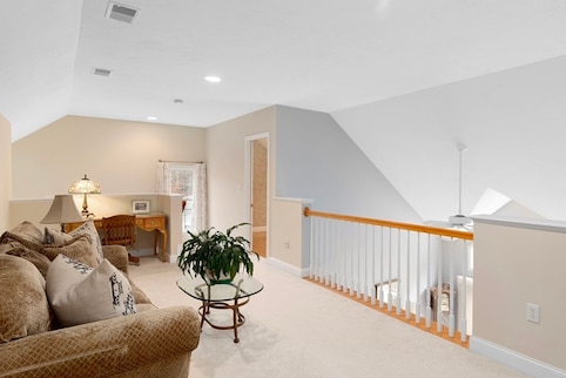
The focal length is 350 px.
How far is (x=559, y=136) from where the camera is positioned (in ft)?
11.3

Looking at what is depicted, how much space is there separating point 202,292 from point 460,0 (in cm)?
272

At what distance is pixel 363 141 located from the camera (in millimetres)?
5781

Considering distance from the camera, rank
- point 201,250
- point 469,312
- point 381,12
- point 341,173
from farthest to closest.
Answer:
point 469,312 > point 341,173 > point 201,250 > point 381,12

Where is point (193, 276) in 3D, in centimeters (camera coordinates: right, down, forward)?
(-77, 76, 317)

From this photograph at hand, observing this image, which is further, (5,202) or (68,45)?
(5,202)

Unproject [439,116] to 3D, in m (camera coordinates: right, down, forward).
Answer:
(1.99, -0.92, 4.29)

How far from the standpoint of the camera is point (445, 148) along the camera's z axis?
15.4ft

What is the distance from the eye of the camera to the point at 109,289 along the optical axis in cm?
170

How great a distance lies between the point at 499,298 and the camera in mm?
2410

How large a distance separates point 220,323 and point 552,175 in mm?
4010

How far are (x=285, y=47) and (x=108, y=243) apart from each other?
367 centimetres

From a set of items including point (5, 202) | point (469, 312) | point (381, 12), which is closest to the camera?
point (381, 12)

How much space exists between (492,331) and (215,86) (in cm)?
369

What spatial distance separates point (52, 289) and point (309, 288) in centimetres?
292

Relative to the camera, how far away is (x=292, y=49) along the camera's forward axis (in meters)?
2.99

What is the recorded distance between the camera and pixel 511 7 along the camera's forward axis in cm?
211

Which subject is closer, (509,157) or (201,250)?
(201,250)

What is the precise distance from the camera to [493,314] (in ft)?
8.04

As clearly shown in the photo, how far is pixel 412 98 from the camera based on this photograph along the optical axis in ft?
14.1

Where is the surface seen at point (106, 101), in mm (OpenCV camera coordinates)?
(-2524, -1271, 5258)

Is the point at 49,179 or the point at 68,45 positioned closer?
the point at 68,45

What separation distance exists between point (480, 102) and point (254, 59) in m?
2.54
